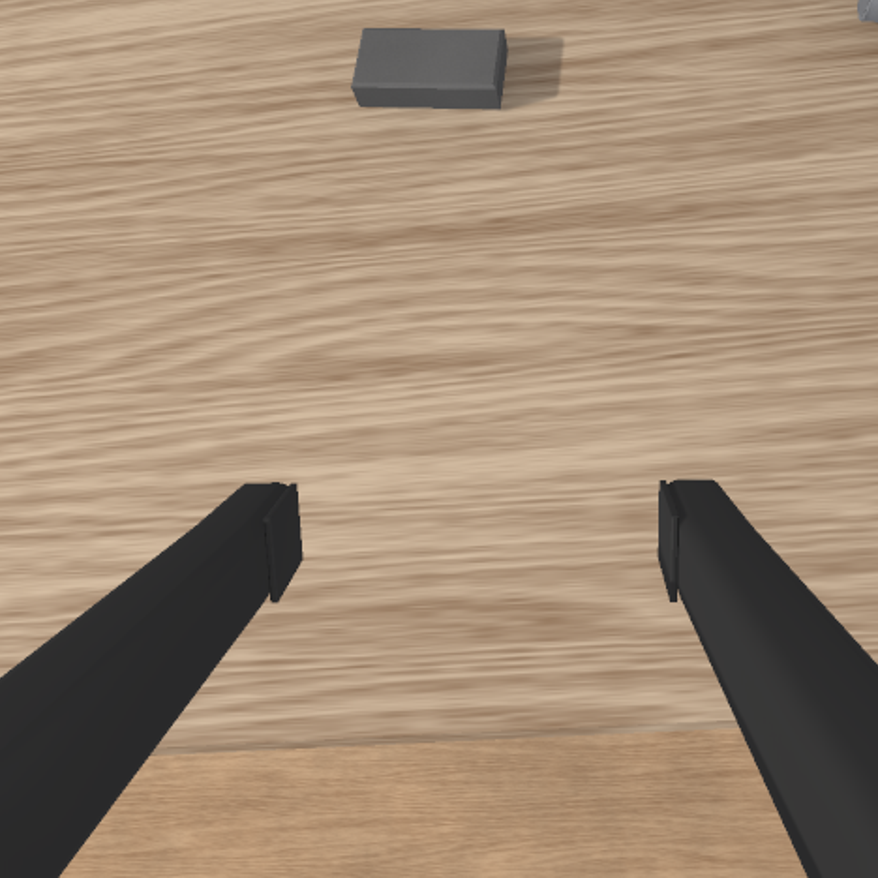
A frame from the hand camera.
Input: Whether the block is to the gripper's right. Write 1 for yes and 0 for no.
Output: 0
Input: Whether the point at 803,363 is to the gripper's right. Write 1 for yes and 0 for no.
Output: 1
Input: Whether the point at 379,696 is to the gripper's right. Write 1 for yes and 0 for no.
Output: 0
